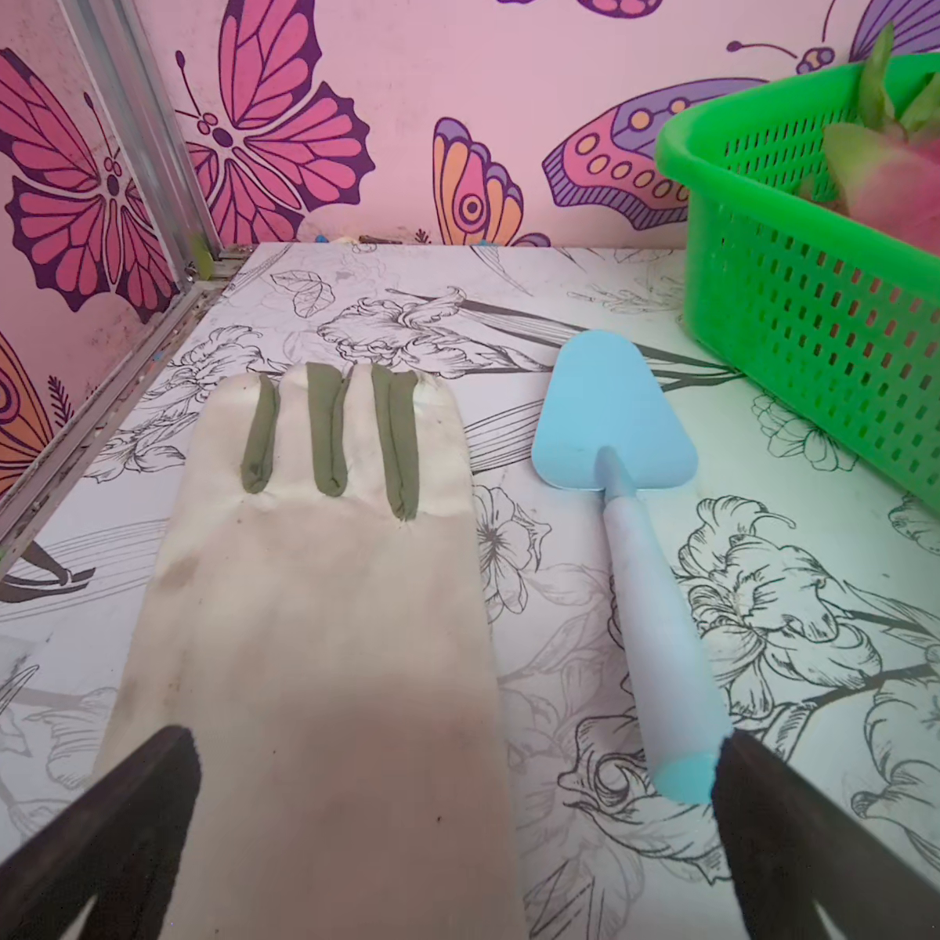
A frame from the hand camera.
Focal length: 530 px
Relative distance to fingertips: is the beige glove or the light blue trowel closer? Use a full sentence.

Of the beige glove and the light blue trowel, the one with less distance to the fingertips is the beige glove.

